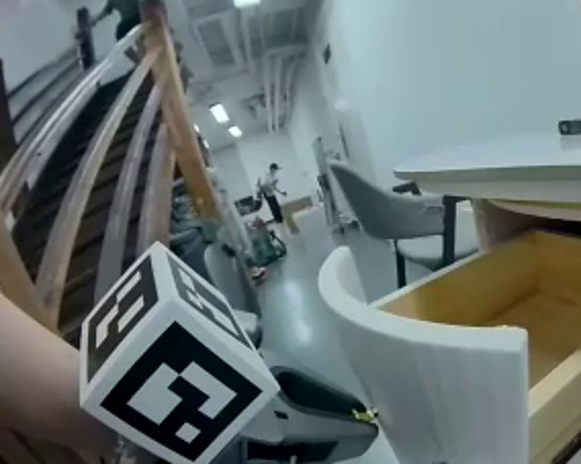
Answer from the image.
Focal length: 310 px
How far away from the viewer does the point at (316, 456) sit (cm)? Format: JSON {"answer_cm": 17.7}
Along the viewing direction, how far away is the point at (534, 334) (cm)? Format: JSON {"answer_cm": 28.8}
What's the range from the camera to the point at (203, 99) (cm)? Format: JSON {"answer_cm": 518.0}
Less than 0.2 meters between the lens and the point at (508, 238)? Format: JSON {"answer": false}
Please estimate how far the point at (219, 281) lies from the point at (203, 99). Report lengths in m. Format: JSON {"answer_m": 4.108}
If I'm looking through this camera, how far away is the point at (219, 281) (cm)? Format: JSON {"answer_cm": 194.9}
